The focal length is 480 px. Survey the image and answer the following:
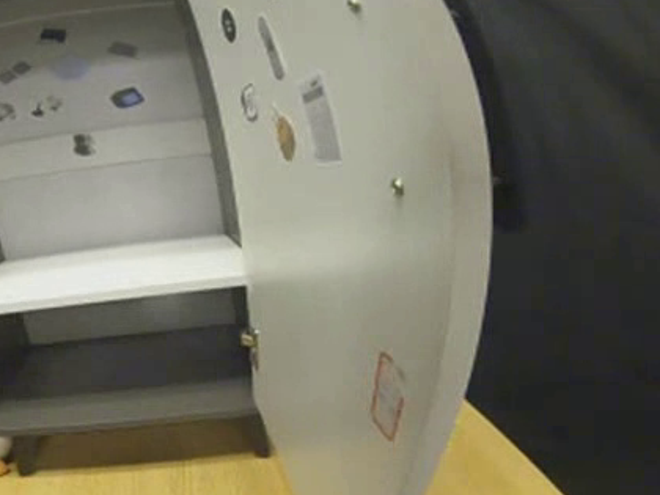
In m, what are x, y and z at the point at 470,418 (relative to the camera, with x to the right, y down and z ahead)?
(0.288, 0.314, 0.791)

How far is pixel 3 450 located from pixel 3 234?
445 millimetres

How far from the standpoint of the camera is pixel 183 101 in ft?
2.681

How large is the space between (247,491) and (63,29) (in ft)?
3.049

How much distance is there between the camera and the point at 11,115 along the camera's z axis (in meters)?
0.677

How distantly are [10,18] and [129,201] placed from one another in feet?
1.594

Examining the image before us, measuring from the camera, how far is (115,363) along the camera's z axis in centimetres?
73.4

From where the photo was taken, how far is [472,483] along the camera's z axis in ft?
2.007

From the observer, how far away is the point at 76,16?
0.686 meters

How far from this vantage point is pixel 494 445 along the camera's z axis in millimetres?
709

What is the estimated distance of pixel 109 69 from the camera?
0.744 m

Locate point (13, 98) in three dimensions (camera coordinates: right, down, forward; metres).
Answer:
(-0.503, -0.341, 0.670)

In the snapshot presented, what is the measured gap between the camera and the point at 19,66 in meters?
0.661

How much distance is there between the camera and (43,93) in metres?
0.696

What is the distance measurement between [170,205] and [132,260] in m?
0.196

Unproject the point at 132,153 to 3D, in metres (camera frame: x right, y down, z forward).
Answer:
(-0.336, -0.205, 0.798)

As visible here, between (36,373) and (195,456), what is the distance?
328 mm

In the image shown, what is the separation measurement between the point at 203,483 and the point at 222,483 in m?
0.028
